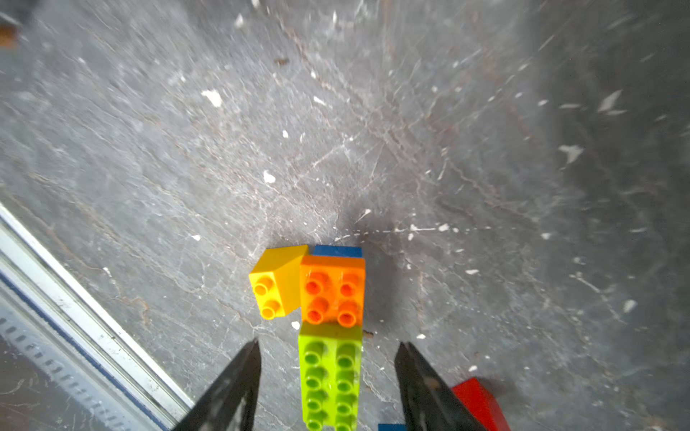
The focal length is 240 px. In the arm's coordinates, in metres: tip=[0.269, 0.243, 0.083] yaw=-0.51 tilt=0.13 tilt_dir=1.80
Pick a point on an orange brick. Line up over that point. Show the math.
Orange brick: pixel (331, 293)
Going straight down, the gripper lands at: (338, 306)
Error right in the picture: about -0.003 m
Error up in the picture: about 0.006 m
Picture right, in the arm's axes = (cos(yaw), sin(yaw)) = (cos(-0.51), sin(-0.51)) = (0.873, -0.488)
Picture up, in the arm's axes = (-sin(yaw), cos(yaw)) = (0.488, 0.873)
Move = error right * picture right + error up * picture up = -0.003 * (0.873, -0.488) + 0.006 * (0.488, 0.873) = (0.000, 0.007) m
New position = tip + move = (0.269, 0.243) + (0.000, 0.007) = (0.269, 0.250) m
Length of the move = sqrt(0.000^2 + 0.007^2) = 0.007 m
Lined up already (within 0.02 m)? 0.007 < 0.02, so yes
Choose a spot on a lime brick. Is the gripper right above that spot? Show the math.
Lime brick: pixel (330, 377)
Going straight down, the gripper lands at: (338, 306)
Error right in the picture: about -0.003 m
Error up in the picture: about -0.037 m
Picture right, in the arm's axes = (cos(yaw), sin(yaw)) = (cos(-0.51), sin(-0.51)) = (0.873, -0.488)
Picture up, in the arm's axes = (-sin(yaw), cos(yaw)) = (0.488, 0.873)
Move = error right * picture right + error up * picture up = -0.003 * (0.873, -0.488) + (-0.037) * (0.488, 0.873) = (-0.021, -0.031) m
New position = tip + move = (0.269, 0.243) + (-0.021, -0.031) = (0.248, 0.212) m
Length of the move = sqrt((-0.021)^2 + (-0.031)^2) = 0.037 m
Lined up (within 0.02 m)? 0.037 >= 0.02, so no
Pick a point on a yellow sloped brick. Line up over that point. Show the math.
Yellow sloped brick: pixel (279, 280)
Going straight down, the gripper lands at: (338, 306)
Error right in the picture: about -0.037 m
Error up in the picture: about -0.005 m, after correcting for the viewing angle (in raw pixels, the point is above the landing spot)
Picture right, in the arm's axes = (cos(yaw), sin(yaw)) = (cos(-0.51), sin(-0.51)) = (0.873, -0.488)
Picture up, in the arm's axes = (-sin(yaw), cos(yaw)) = (0.488, 0.873)
Move = error right * picture right + error up * picture up = -0.037 * (0.873, -0.488) + (-0.005) * (0.488, 0.873) = (-0.035, 0.014) m
New position = tip + move = (0.269, 0.243) + (-0.035, 0.014) = (0.234, 0.257) m
Length of the move = sqrt((-0.035)^2 + 0.014^2) = 0.038 m
Lined up already (within 0.02 m)? 0.038 >= 0.02, so no
